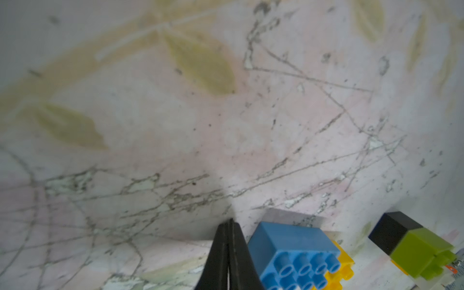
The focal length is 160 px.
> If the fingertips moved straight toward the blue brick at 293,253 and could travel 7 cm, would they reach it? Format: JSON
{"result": true}
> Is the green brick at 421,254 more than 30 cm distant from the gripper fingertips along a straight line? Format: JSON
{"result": false}
